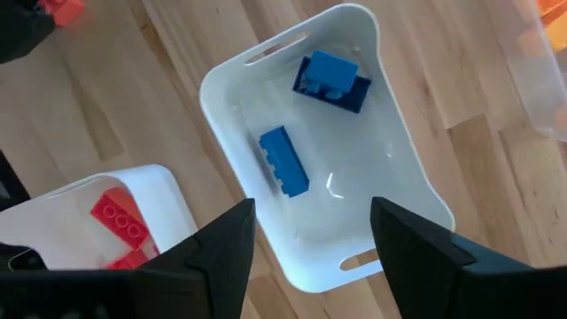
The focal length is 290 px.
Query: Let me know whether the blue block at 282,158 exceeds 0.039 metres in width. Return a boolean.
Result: false
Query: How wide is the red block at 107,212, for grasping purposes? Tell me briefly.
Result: Width-wise, the red block at 107,212 comes in at 0.026 metres.
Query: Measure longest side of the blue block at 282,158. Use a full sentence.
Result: Based on the photo, the length of the blue block at 282,158 is estimated at 0.064 metres.
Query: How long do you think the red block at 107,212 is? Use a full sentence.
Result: The physical length of the red block at 107,212 comes to roughly 0.062 metres.
